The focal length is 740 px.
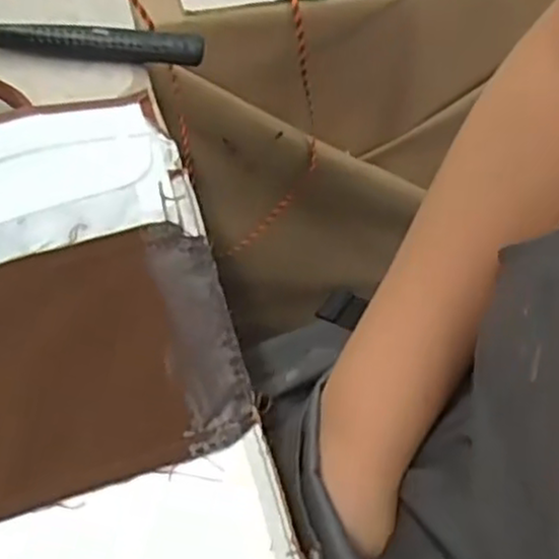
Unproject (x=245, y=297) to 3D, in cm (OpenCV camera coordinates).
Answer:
(-3.8, 1.8, 85.0)

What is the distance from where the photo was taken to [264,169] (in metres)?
0.67

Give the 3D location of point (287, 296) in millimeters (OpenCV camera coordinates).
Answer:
(11, 18, 873)

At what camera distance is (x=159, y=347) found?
13.85 inches

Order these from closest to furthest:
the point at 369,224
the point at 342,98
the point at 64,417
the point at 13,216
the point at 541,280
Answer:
1. the point at 541,280
2. the point at 64,417
3. the point at 13,216
4. the point at 342,98
5. the point at 369,224

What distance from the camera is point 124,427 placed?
33.6 cm

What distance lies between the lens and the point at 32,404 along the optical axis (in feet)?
1.13

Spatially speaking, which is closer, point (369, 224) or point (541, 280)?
point (541, 280)

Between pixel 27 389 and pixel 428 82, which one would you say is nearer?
pixel 27 389

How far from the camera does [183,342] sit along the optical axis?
0.35m

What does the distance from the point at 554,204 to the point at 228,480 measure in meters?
0.18

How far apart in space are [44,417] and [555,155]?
0.25 m

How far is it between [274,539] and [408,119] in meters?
0.46

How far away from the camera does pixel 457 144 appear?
336 mm

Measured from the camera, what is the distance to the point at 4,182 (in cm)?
40.5

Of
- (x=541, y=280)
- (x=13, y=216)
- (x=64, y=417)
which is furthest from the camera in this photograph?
(x=13, y=216)

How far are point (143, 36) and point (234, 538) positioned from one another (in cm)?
30.6

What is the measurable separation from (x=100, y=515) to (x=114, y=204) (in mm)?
156

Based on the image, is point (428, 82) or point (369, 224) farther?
point (369, 224)

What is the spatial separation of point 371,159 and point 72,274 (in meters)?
0.40

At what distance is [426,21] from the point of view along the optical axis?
59.5 centimetres

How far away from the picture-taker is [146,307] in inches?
14.25

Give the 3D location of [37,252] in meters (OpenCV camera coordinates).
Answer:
(-0.121, -0.015, 0.383)
